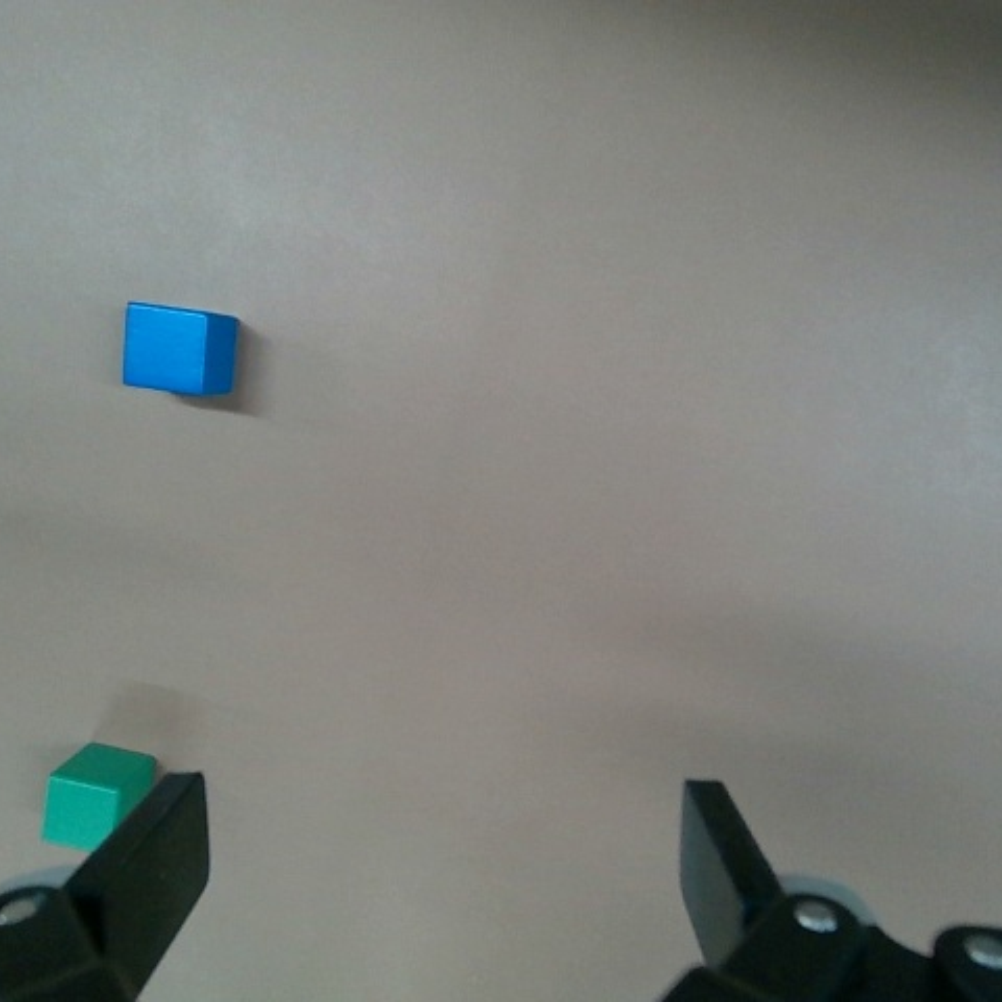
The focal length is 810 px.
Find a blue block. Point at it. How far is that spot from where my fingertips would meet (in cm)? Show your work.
Where the fingertips would meet: pixel (453, 798), depth ≈ 16.4 cm
Blue block: pixel (178, 349), depth ≈ 48.2 cm
Forward = object depth − fingertip depth = 48.2 − 16.4 = 31.8 cm
Right of the fingertips ≈ -18.5 cm
Down from the fingertips ≈ -15.2 cm
Straight-line distance = √(forward² + right² + down²) = √(31.8² + (-18.5)² + (-15.2)²) = 39.8 cm
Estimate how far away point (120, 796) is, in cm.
52.4
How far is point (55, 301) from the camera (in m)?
0.522
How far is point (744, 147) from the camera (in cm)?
49.2
